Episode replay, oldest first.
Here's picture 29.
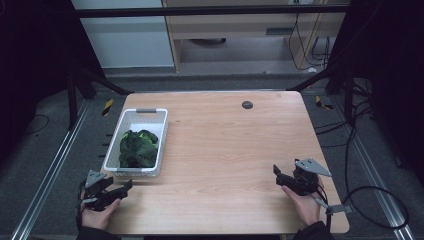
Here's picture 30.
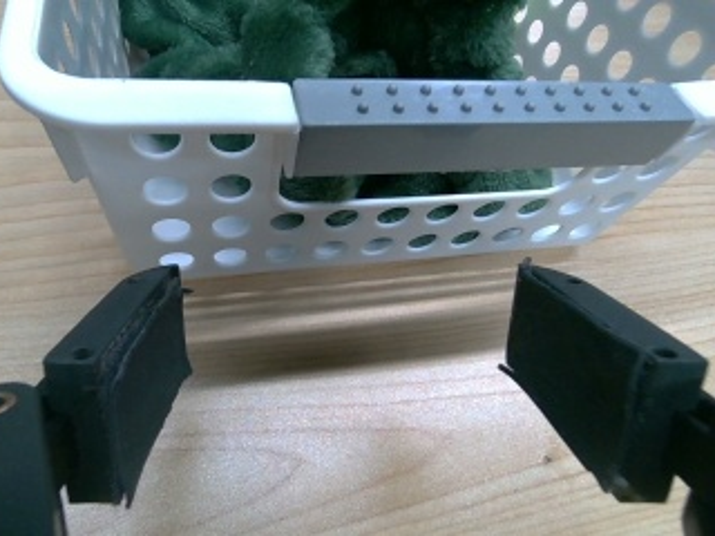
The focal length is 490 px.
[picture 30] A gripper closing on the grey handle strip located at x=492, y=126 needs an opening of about 1.6 centimeters.
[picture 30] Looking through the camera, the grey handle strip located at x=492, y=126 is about 8.5 centimeters away.
